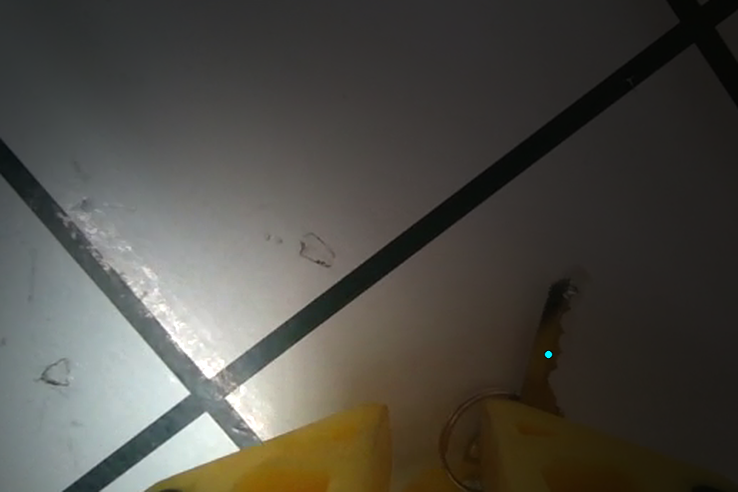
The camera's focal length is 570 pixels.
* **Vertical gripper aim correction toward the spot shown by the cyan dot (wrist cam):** up
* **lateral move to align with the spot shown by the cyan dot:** 0.019 m to the right
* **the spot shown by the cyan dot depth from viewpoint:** 0.095 m
